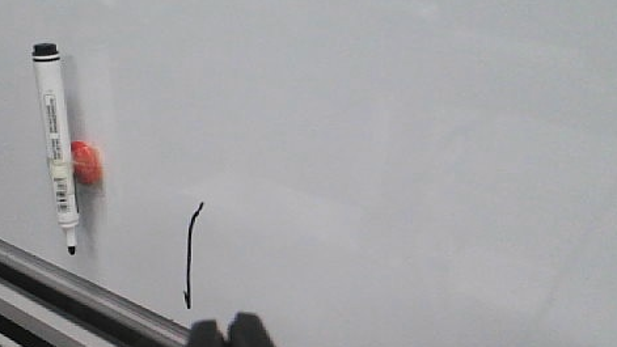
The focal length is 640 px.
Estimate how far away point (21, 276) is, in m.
0.509
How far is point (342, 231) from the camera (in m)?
0.310
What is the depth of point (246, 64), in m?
0.314
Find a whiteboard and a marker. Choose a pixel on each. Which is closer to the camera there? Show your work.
Whiteboard: at (388, 83), depth ≈ 27.2 cm
Marker: at (45, 54), depth ≈ 37.7 cm
Comparison: 27.2 < 37.7
Closer to the camera: whiteboard
